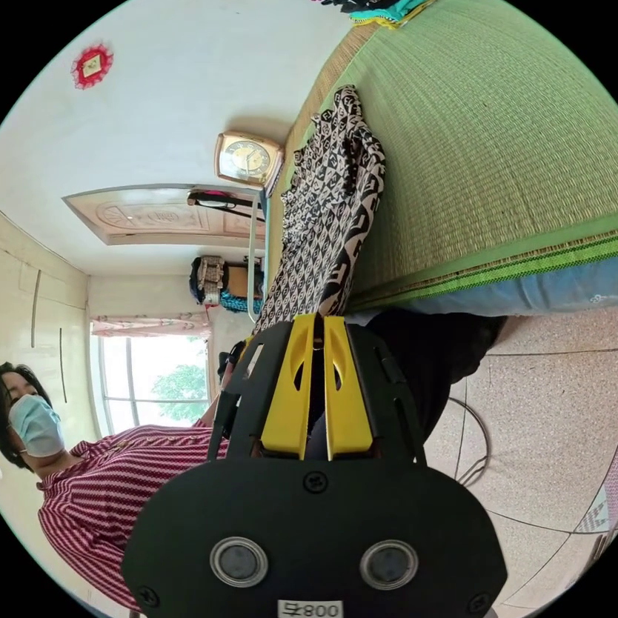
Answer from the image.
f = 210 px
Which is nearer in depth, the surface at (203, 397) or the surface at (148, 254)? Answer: Looks like the surface at (148, 254).
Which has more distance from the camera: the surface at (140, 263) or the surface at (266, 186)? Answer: The surface at (140, 263).
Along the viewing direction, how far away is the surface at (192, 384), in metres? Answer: The depth is 2.79 metres.
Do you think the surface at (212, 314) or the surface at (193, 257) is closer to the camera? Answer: The surface at (193, 257), I think.
